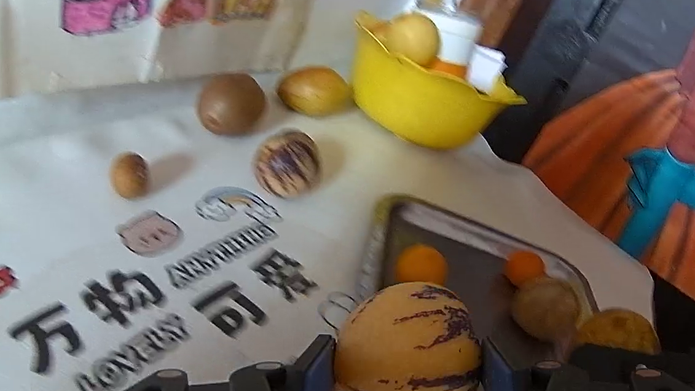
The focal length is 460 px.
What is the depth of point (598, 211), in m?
0.84
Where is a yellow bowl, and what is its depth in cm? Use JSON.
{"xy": [416, 99], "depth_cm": 45.9}
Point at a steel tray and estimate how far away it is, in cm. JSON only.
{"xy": [398, 234], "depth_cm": 35.6}
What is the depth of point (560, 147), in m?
0.82
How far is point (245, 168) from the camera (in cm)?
33.7
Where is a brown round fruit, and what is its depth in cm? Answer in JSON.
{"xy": [230, 103], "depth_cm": 33.7}
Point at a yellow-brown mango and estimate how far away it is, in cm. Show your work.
Pixel: (315, 91)
Edge pixels: (276, 91), (351, 91)
Span in the image = 351 - 276 = 75 px
True span ≈ 7.8 cm
Distance = focal length × true span / span in the image = 460 × 7.8 / 75 = 47.8 cm
